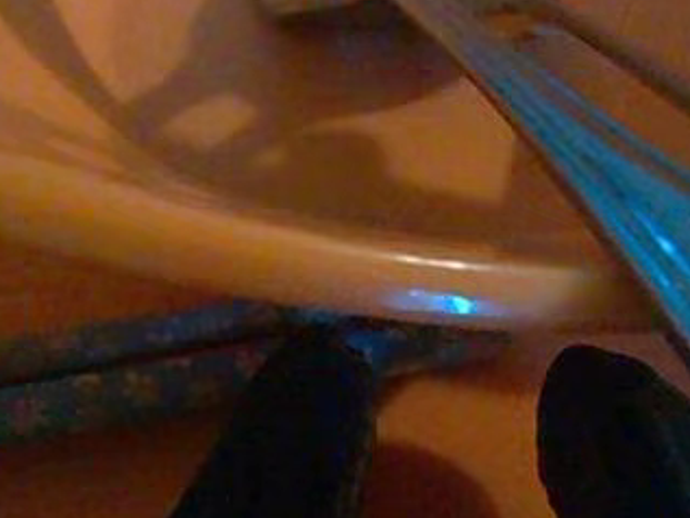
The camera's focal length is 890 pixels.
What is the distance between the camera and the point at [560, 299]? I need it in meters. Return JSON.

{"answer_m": 0.068}

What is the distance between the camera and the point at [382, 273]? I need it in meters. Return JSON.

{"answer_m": 0.063}

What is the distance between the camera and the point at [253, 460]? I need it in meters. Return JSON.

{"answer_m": 0.073}

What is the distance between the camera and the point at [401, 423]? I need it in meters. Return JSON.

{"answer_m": 0.111}

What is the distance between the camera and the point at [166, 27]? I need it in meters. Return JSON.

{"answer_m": 0.143}

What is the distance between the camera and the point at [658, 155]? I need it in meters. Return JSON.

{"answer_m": 0.071}

